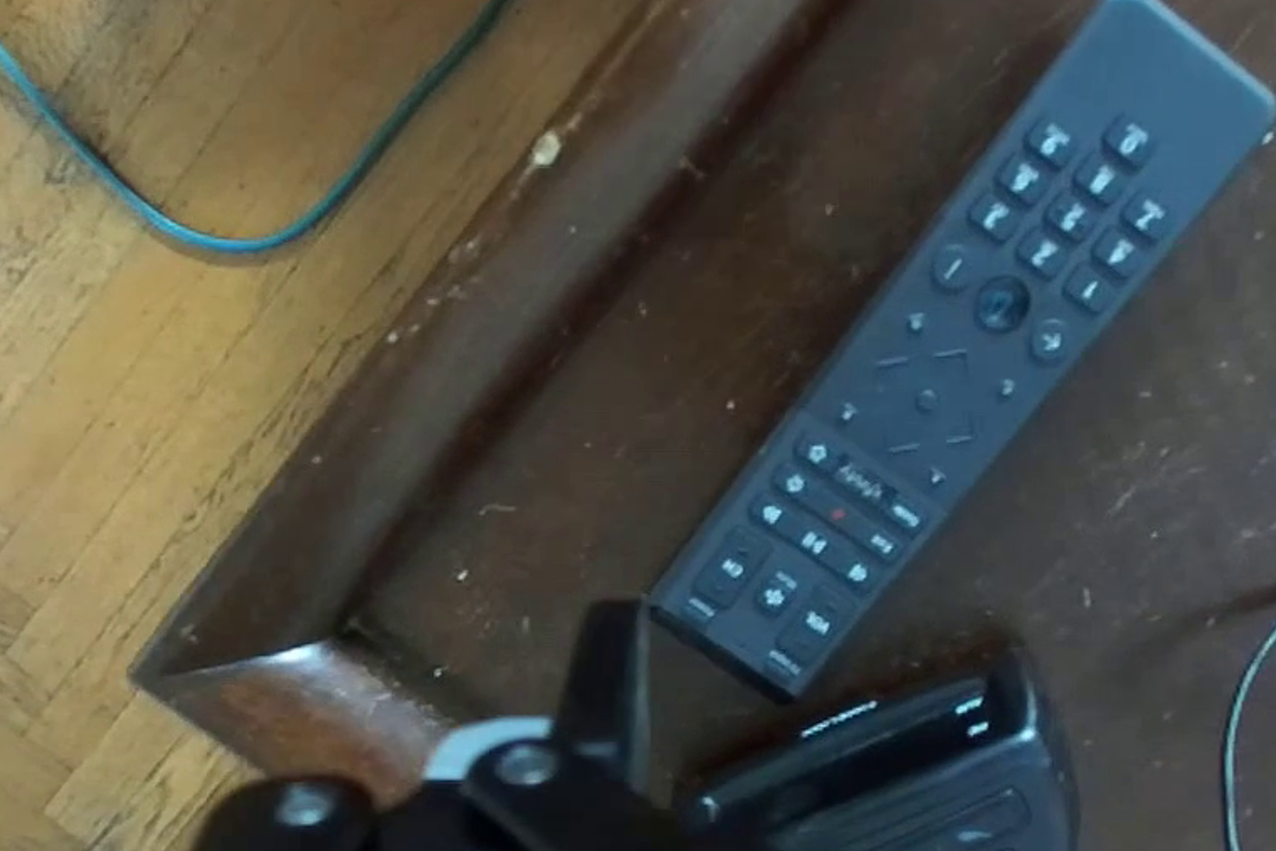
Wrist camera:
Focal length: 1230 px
Looking at the black remote seen at column 950, row 348, how wide is it? Use inches. Answer: I'd put it at 1.8 inches.
Estimate the camera's range to the black remote seen at column 950, row 348. Use inches. Answer: It's roughly 10.9 inches from the lens.
What is the real-world size of the black remote seen at column 950, row 348 at its longest? Use inches. Answer: Roughly 6.9 inches at its longest.
